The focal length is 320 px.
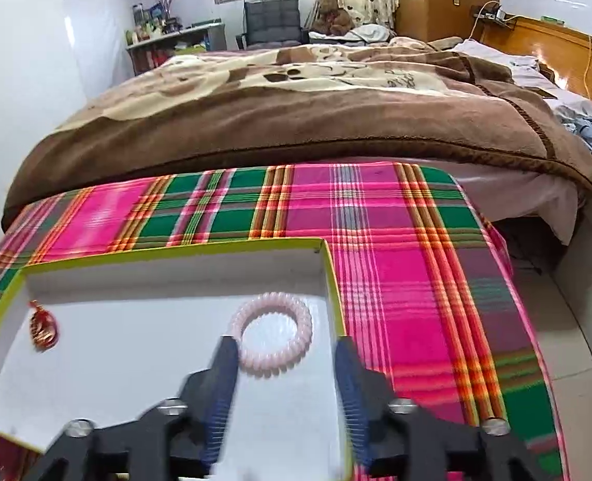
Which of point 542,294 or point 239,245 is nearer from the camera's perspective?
point 239,245

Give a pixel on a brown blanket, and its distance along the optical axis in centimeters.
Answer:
[287,116], 66.5 centimeters

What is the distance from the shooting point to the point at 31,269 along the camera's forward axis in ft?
0.715

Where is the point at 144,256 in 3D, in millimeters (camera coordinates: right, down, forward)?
(-112, 10, 217)

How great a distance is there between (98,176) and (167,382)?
63.6 cm

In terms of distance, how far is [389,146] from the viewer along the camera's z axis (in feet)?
1.975

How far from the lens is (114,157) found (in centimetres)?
62.8

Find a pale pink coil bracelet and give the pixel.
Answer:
(274,334)

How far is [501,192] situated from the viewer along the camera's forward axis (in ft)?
1.955

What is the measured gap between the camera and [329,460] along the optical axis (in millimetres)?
132

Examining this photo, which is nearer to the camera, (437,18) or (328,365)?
(328,365)

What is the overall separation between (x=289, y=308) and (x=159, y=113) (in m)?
0.701

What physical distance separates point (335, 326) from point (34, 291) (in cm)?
27.6

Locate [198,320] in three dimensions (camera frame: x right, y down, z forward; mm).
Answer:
(-66, 54, 204)

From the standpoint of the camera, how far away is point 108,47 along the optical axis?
178.5 centimetres

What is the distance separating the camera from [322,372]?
172 millimetres

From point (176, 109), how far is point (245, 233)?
0.602m

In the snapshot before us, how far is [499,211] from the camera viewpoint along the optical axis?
0.624 meters
